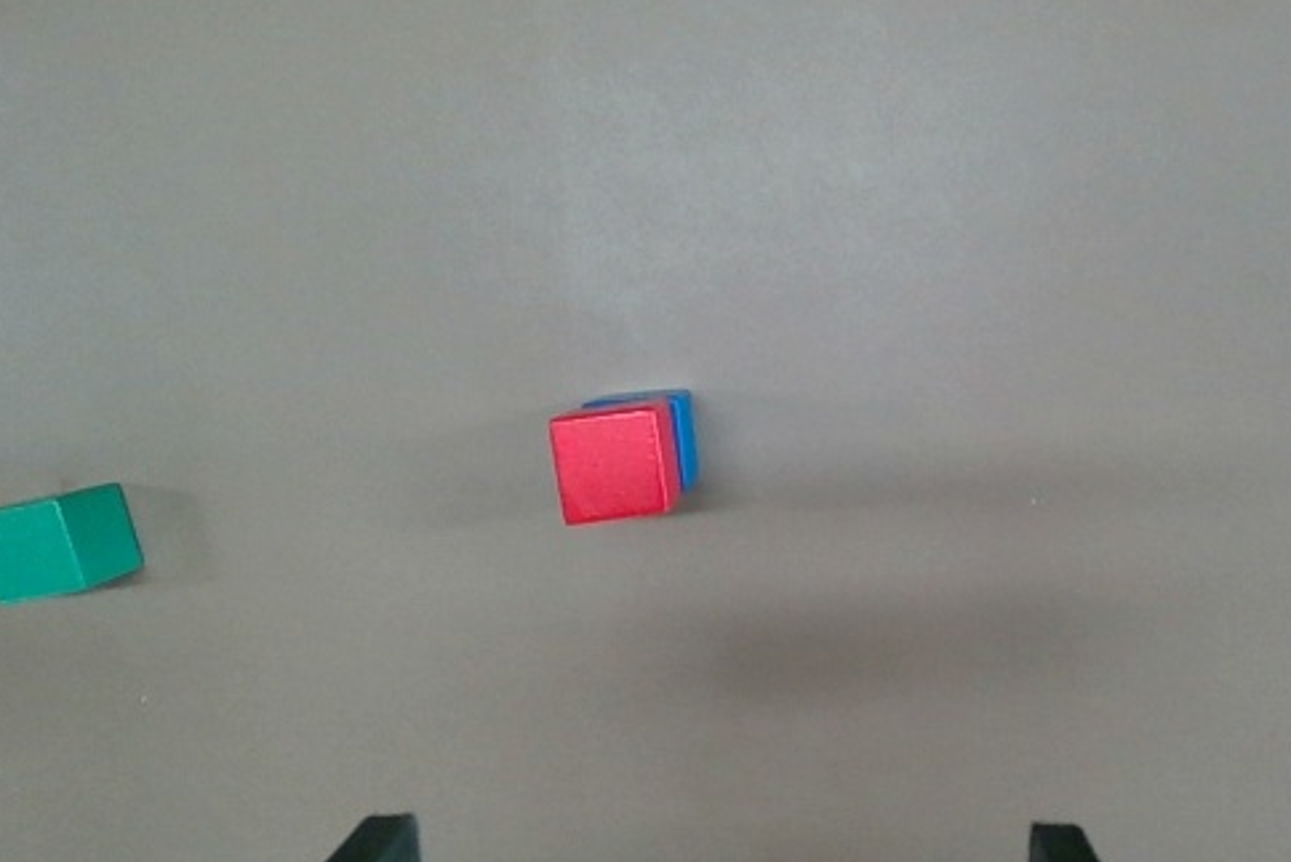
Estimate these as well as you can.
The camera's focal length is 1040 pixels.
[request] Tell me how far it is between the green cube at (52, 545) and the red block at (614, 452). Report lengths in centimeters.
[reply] Approx. 32 cm
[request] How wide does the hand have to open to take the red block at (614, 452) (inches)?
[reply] Approx. 2 in
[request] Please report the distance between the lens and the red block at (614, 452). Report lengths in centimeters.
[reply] Approx. 46 cm
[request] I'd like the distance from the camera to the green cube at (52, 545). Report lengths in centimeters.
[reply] Approx. 53 cm
